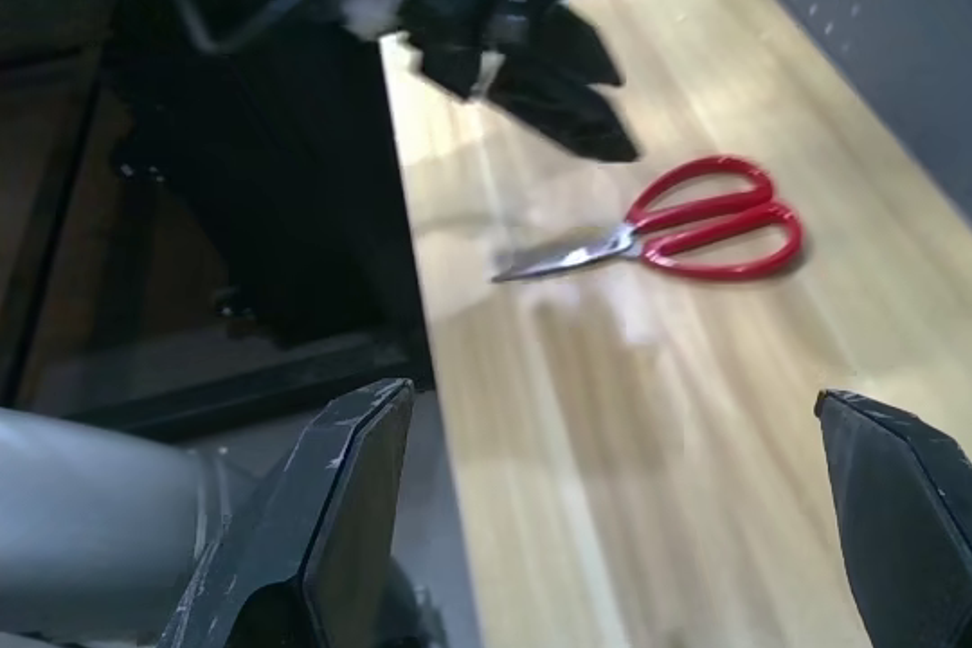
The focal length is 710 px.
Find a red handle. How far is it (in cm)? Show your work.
Position in the image: (659, 252)
Opposite edges: (664, 270), (802, 228)
Span in the image = √((802 − 664)² + (270 − 228)²) = 144 px
True span ≈ 7.8 cm
Distance from the camera = focal length × true span ÷ span in the image = 710 × 7.8 ÷ 144 = 38.5 cm
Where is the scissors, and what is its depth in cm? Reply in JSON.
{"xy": [751, 209], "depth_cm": 39.2}
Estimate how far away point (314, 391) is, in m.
1.04
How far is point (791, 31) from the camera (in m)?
0.50
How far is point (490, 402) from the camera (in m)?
0.34
